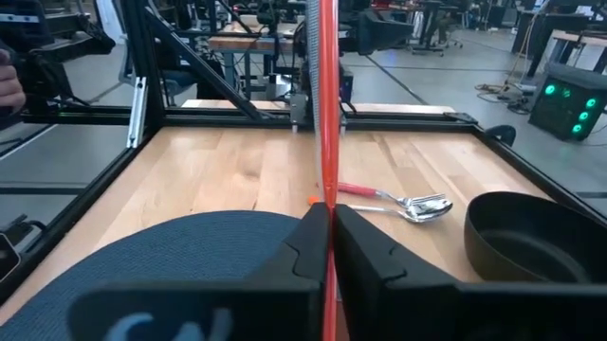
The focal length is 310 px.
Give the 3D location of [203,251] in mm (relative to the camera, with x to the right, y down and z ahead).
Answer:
(-124, 106, 385)

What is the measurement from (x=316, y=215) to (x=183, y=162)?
55.9cm

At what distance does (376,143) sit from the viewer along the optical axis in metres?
0.672

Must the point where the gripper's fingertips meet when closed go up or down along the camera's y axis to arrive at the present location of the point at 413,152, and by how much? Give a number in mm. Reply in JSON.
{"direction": "up", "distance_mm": 51}

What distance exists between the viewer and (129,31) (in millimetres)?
575

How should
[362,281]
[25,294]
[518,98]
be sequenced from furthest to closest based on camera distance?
[518,98], [25,294], [362,281]

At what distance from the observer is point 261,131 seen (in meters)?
0.732

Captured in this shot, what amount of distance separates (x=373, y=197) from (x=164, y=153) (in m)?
0.428

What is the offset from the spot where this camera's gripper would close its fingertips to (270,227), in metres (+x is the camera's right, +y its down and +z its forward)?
(-0.054, 0.065, 0.316)

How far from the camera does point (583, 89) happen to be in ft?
8.170

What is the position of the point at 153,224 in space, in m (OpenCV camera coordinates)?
(-0.213, 0.081, 0.436)

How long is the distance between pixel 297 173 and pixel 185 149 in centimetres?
26.2

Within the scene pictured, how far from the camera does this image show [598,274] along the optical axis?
0.345m

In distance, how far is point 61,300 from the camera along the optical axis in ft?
1.030

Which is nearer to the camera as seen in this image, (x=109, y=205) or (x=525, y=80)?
(x=109, y=205)

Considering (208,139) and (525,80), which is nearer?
(208,139)

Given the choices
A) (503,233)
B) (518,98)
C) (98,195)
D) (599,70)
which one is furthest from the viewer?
(518,98)

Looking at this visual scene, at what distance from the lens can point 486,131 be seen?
0.675 metres

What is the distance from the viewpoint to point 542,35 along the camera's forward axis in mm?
3165

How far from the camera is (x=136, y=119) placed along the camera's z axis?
2.040 ft

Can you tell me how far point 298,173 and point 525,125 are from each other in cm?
318.8

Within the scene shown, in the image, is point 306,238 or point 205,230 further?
point 205,230

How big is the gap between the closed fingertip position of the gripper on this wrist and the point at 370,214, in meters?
0.364

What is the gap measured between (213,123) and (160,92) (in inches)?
5.35

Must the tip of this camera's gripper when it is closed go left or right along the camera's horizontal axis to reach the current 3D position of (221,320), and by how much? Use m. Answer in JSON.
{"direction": "left", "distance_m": 0.019}

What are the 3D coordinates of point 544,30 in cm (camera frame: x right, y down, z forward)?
(251.8, -141.8, 313.1)

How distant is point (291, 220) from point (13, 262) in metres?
0.321
